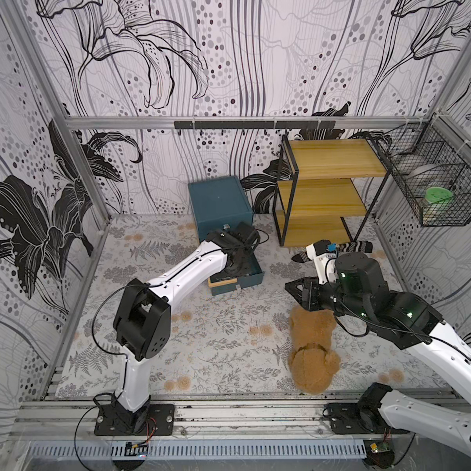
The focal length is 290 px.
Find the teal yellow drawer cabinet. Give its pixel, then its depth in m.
(215, 207), 0.957 m
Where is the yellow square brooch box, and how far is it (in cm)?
(214, 281), 89.7 cm
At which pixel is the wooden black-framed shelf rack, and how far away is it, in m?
(310, 205), 1.004 m
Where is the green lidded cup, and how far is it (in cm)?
(434, 194), 80.9 cm
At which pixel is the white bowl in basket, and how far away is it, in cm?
(431, 175), 80.5 cm
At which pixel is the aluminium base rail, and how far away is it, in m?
(37, 418), 0.772 m
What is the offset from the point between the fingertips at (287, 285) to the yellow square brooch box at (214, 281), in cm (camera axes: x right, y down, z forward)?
-18.5, 1.9, 21.3
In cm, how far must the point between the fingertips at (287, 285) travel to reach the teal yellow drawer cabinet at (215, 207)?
39.6
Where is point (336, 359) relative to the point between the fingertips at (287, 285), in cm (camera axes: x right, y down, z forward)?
13.9, 20.0, 6.0
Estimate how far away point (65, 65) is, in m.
0.816
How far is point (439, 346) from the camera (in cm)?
42.7
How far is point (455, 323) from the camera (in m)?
0.856
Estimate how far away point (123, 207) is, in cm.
124.2
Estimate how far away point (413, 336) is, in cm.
43.9
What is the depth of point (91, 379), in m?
0.825
